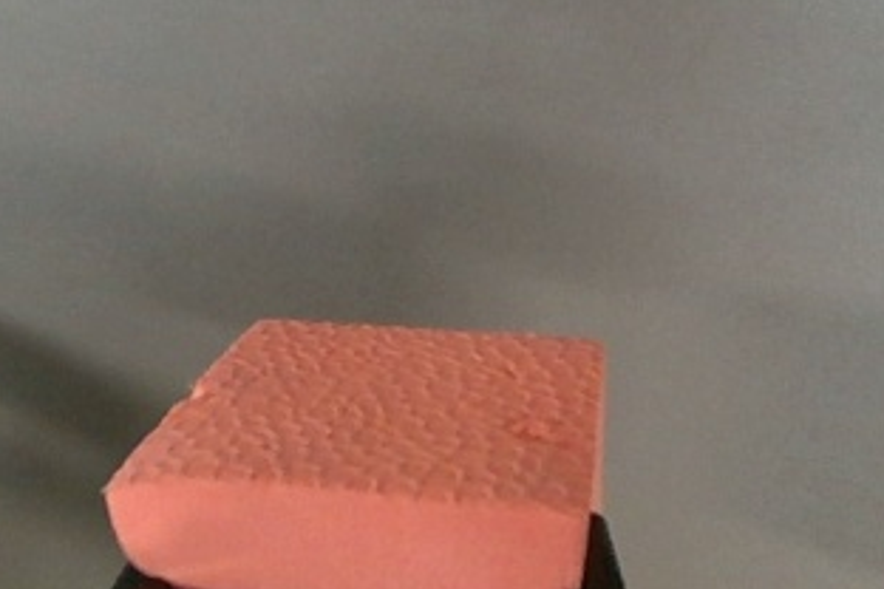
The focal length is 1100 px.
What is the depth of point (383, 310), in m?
0.327
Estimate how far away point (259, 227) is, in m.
0.333
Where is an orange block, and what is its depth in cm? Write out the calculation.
Position in the image: (366, 499)
Endpoints: (168, 579), (579, 579)
Size in the image = 579 − 168 = 411 px
Actual size ≈ 5.1 cm
Distance from the camera = focal length × actual size ÷ size in the image = 1100 × 5.1 ÷ 411 = 13.6 cm
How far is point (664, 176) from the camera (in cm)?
29.3
